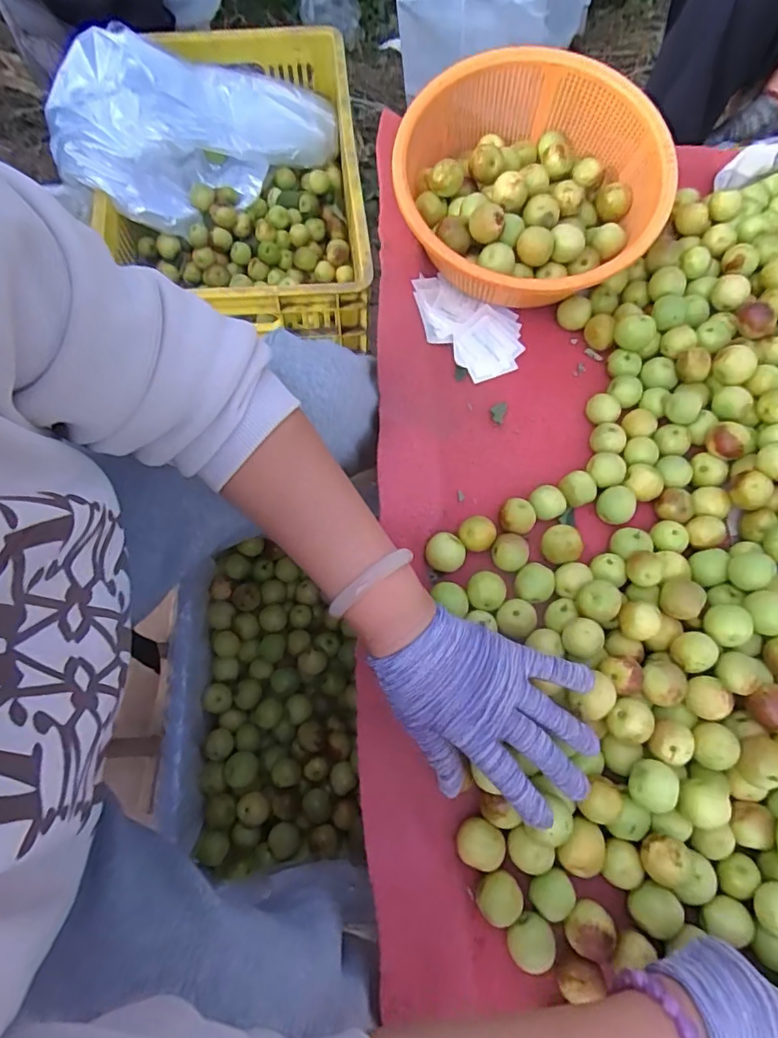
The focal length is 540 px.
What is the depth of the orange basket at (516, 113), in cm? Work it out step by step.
Opposite edges: (391, 174), (678, 174)
True size ≈ 30.0 cm
Apparent size = 678 − 391 = 287 px
Distance = focal length × true size / apparent size = 540 × 30.0 / 287 = 56.4 cm
